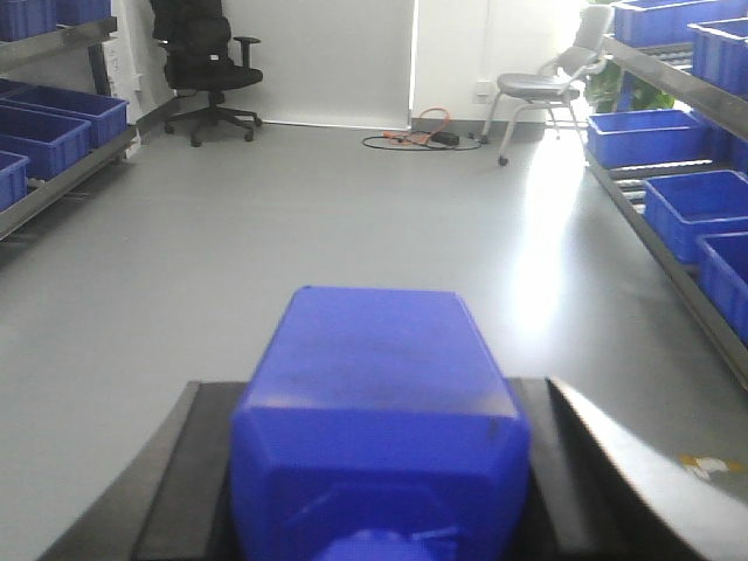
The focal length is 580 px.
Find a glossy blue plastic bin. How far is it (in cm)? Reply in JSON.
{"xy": [380, 431], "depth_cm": 7.4}
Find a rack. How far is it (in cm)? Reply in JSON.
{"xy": [87, 35], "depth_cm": 265.9}
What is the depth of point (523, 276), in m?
2.123
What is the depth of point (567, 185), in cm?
290.4
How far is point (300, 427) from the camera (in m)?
0.074
